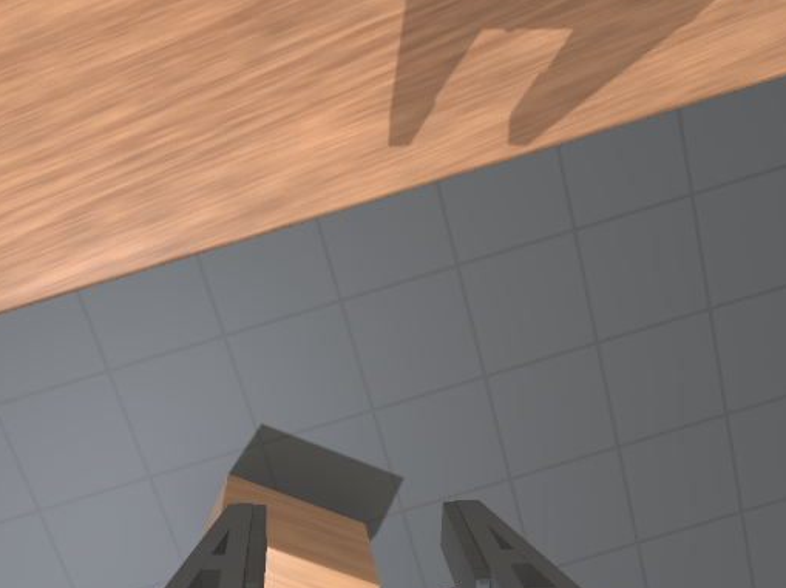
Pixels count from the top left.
<question>Give me the range from the camera to the block near (309, 562). No need to be exact.</question>
<answer>8 inches</answer>
<question>does the spot at pixel (164, 193) fall within 2.5 inches of gripper tips
Yes or no?</question>
<answer>No</answer>
<question>How far laterally do the gripper fingers have to travel to be aligned with the spot at pixel (606, 412)? No need to be exact.</question>
<answer>4 inches right</answer>
<question>Forward gap along the approach axis between gripper tips and the spot at pixel (606, 412)? No need to be exact.</question>
<answer>5 inches</answer>
<question>Homework: given the wrist camera view, must the robot's hand move up or down to point directly at the block near (309, 562)?</question>
<answer>Down</answer>
